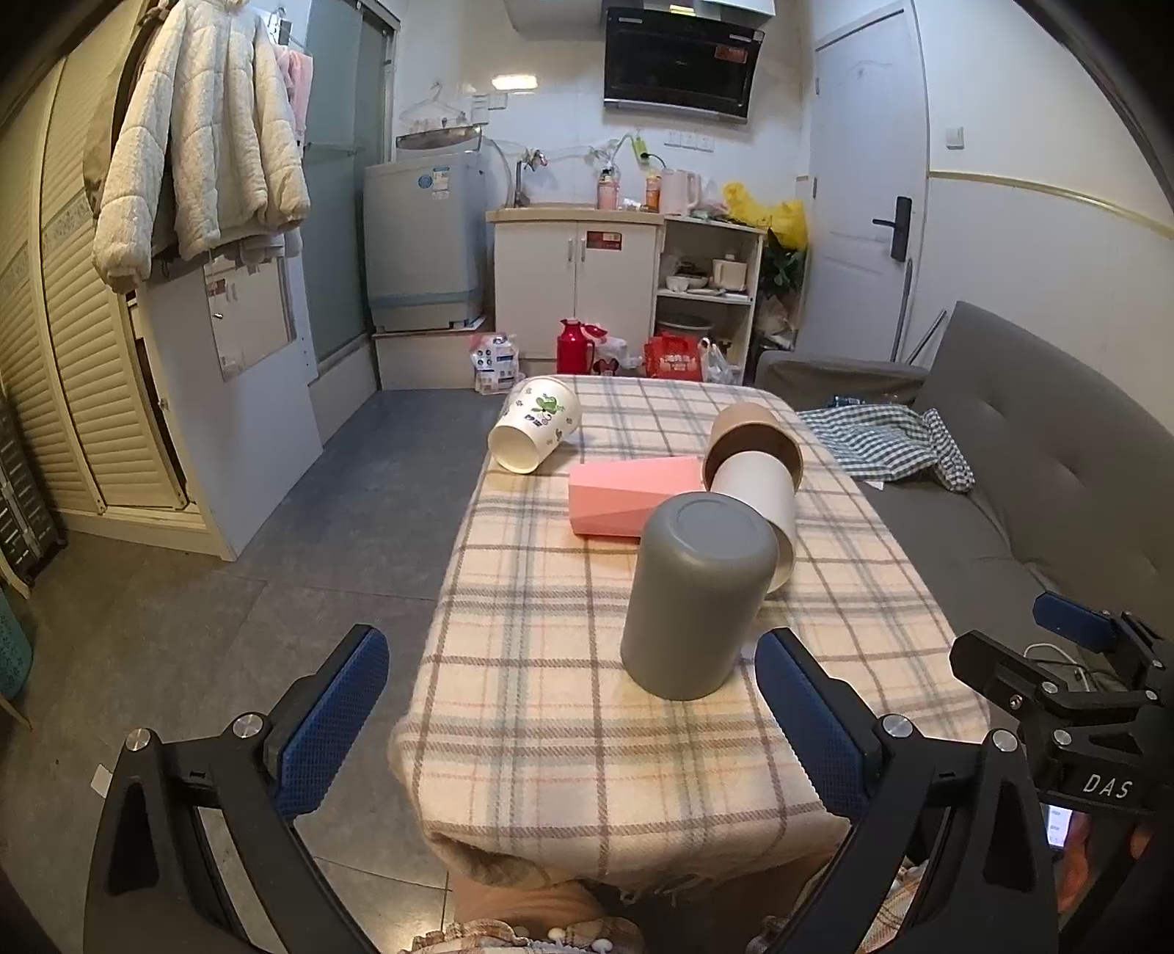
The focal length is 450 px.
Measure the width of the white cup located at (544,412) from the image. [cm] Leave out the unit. 6.3
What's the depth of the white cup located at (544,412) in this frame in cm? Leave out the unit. 40.8
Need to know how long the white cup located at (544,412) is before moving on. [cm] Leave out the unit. 10.0
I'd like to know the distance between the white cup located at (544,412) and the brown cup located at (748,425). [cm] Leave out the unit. 18.2
